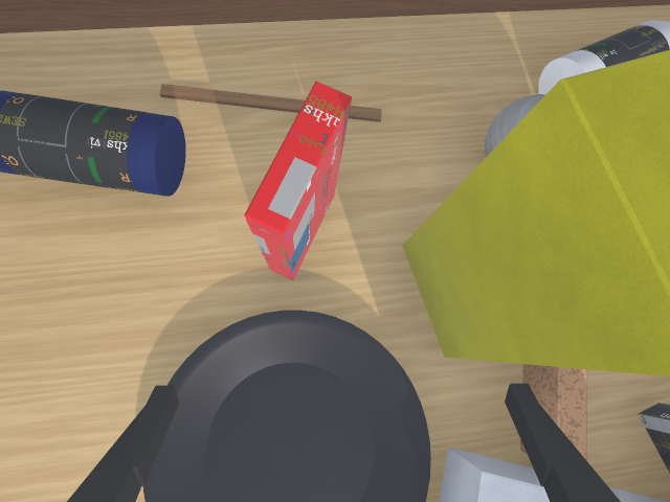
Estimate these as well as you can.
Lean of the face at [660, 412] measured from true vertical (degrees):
1°
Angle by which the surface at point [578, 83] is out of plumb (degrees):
89°
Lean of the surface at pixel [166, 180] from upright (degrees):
0°
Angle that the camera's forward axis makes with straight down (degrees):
14°
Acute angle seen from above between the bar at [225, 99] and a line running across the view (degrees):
5°
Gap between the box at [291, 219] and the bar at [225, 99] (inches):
2.1 inches
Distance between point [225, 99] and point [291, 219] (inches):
6.5 inches
